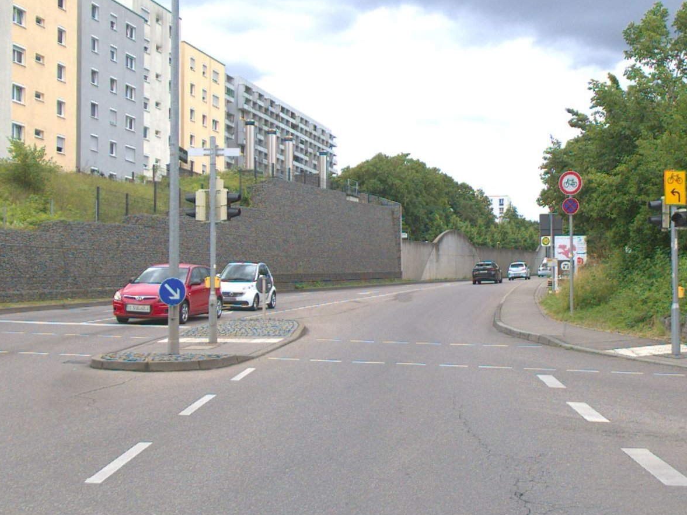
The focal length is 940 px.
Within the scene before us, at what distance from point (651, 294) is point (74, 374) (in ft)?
45.8

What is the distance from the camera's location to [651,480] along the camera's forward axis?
693 cm

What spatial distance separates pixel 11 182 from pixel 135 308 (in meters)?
17.4

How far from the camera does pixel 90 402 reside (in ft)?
33.5

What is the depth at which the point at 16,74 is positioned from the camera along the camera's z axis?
222ft

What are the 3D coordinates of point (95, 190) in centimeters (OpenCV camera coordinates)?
(-1104, -286, 4265)

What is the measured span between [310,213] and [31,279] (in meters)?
29.1

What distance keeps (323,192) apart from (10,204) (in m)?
29.1

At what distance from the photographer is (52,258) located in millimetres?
33615

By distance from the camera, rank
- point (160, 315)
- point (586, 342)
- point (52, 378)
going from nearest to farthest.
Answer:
1. point (52, 378)
2. point (586, 342)
3. point (160, 315)

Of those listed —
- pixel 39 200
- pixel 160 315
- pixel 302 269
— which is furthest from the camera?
pixel 302 269

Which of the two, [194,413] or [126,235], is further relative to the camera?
[126,235]

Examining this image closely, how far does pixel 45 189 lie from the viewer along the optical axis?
3951 cm

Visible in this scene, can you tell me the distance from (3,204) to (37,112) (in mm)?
36424

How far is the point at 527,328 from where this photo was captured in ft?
69.0

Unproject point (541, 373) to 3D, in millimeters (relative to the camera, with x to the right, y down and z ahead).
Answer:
(2960, 1660, 13967)

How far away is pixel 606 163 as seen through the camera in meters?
30.9

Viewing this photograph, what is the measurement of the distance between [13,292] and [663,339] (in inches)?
825

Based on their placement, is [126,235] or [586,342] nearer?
[586,342]

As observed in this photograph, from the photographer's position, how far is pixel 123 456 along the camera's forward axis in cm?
751

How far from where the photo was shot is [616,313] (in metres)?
22.7

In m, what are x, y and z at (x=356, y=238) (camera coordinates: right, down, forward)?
(0.96, -1.32, 67.46)

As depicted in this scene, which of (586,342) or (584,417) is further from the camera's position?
(586,342)
